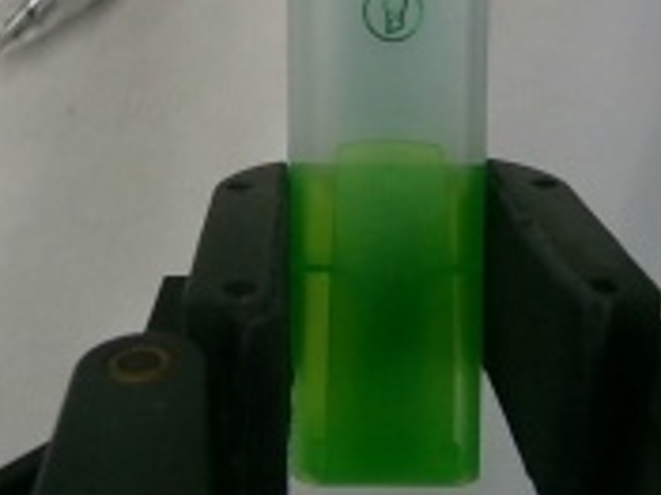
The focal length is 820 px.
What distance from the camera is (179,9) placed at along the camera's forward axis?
15.8cm

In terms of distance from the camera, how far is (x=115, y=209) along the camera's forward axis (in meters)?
0.159

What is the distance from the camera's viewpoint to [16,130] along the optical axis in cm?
15.5

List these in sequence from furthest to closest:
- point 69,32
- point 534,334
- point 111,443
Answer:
point 69,32 → point 534,334 → point 111,443

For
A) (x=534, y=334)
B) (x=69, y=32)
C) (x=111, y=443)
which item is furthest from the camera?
(x=69, y=32)

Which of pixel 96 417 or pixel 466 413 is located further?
pixel 466 413

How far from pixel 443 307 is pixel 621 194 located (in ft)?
0.333

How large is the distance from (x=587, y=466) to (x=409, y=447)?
0.075 ft

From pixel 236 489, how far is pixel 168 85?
102 millimetres

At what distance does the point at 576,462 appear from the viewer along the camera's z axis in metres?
0.073

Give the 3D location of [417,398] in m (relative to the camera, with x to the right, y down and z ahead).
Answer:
(0.009, 0.016, 0.089)

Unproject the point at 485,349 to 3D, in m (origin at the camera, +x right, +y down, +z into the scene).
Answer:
(0.017, 0.011, 0.093)

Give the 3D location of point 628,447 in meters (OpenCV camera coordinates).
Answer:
(0.025, 0.017, 0.072)

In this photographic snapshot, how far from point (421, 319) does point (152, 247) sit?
0.280ft

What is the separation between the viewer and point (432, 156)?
0.085 metres

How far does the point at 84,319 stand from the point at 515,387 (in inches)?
3.88

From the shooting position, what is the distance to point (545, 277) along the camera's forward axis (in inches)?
3.04

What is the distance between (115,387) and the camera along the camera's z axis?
66 millimetres

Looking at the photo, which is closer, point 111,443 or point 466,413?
point 111,443

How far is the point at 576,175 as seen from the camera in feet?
0.567

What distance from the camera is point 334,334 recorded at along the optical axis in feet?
0.288

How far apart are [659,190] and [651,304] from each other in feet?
0.379

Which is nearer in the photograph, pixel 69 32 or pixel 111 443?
pixel 111 443
